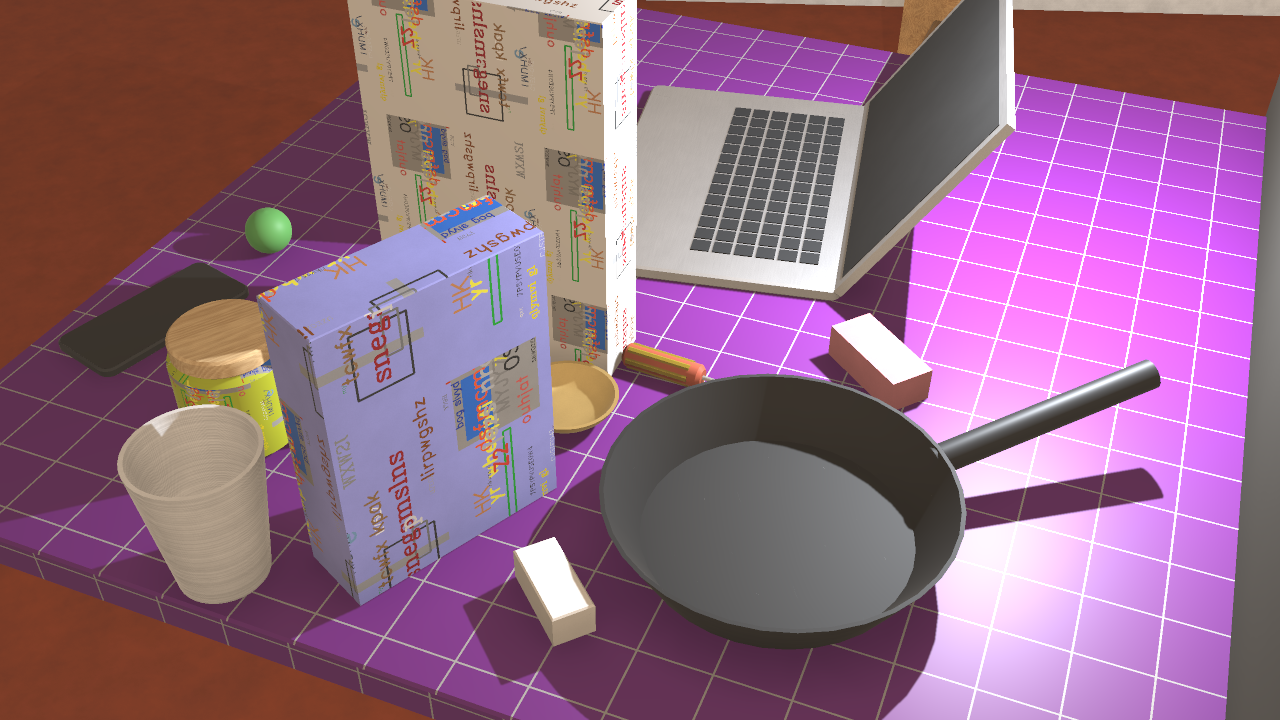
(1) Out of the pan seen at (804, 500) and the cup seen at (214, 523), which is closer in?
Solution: cup
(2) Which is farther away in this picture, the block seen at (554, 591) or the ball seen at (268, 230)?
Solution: ball
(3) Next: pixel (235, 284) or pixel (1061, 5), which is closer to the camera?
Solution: pixel (235, 284)
